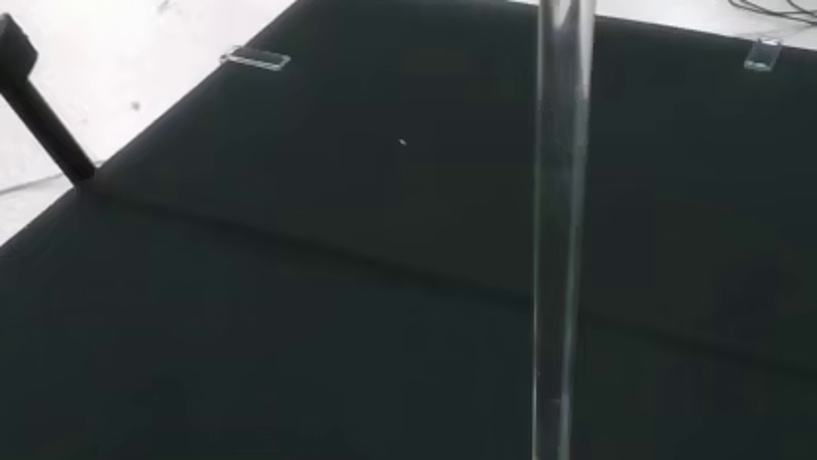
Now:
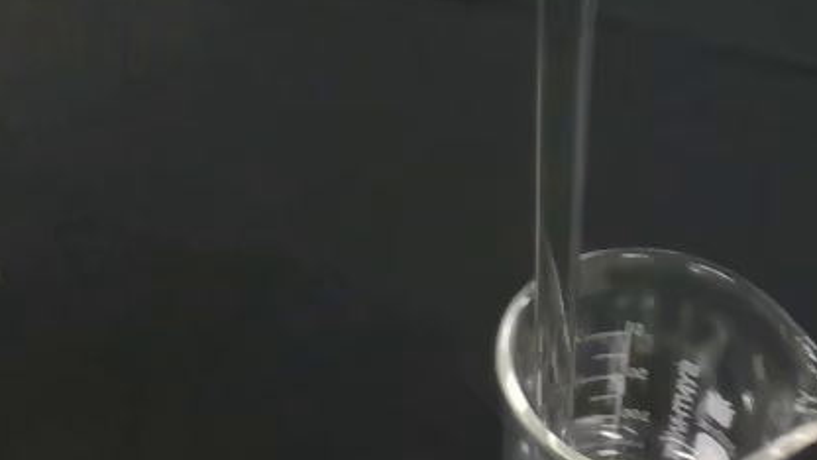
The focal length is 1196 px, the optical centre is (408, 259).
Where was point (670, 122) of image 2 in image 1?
[607, 399]
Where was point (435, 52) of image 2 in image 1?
[412, 335]
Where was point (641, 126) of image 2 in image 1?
[583, 403]
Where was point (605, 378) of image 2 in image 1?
out of view
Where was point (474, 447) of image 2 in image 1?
out of view
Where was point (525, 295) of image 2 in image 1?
out of view
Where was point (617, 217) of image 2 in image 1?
out of view
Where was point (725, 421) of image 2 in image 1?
out of view
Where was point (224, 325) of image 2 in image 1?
out of view
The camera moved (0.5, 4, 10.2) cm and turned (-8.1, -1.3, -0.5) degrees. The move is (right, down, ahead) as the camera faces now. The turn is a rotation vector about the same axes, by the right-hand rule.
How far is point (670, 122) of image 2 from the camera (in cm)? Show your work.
In image 1: (607, 399)
Lens distortion: small
With the camera's turn undone = (607, 399) rotated by (8.1, 1.3, 0.5) degrees = (633, 231)
Shift in y = 231 - 122 = 109 px
Pixels from centre = 231 - 259 = -28 px
Depth = (focal length * move down - pixels from centre * move ahead) / shift = (1196 * 4 - (-28) * 10.2) / 109 = (4784 - (-285.6)) / 109 = 5069.6 / 109 = 46.5 cm
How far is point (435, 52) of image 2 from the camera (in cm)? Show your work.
In image 1: (412, 335)
Lens distortion: small
With the camera's turn undone = (412, 335) rotated by (8.1, 1.3, 0.5) degrees = (439, 166)
Shift in y = 166 - 52 = 114 px
Pixels from centre = 166 - 259 = -93 px
Depth = (focal length * move down - pixels from centre * move ahead) / shift = (1196 * 4 - (-93) * 10.2) / 114 = (4784 - (-948.6)) / 114 = 5732.6 / 114 = 50.3 cm
